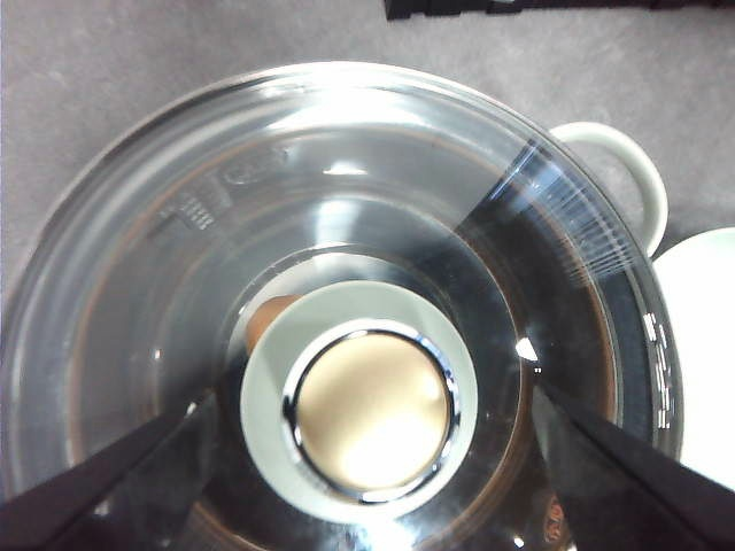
lens-to-knob at pixel 358,396 distance - 0.132 m.
depth of the spot at 393,341 - 0.134 m.
the spot at 295,343 distance from lens - 0.147 m.
the knob at pixel 358,396 to the spot at 163,294 straight line - 0.136 m.
the spot at 163,294 camera range - 0.231 m.
